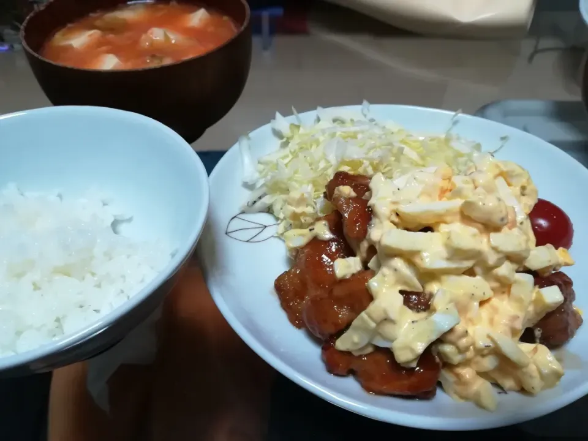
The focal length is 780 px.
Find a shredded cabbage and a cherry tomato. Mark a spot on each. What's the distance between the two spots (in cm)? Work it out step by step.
Shredded cabbage: pixel (332, 154), depth ≈ 45.7 cm
Cherry tomato: pixel (551, 225), depth ≈ 39.8 cm
Gap across the image ≈ 11.6 cm
Depth gap = 45.7 - 39.8 = 5.9 cm
Distance = sqrt(gap across the image^2 + depth gap^2) = sqrt(11.6^2 + 5.9^2) = 13.0 cm
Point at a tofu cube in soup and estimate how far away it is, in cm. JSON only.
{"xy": [77, 38], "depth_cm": 43.0}
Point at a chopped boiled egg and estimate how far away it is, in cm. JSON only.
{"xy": [429, 212], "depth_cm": 35.7}
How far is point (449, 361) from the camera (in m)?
0.344
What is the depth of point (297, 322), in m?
0.373
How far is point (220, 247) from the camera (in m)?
0.401
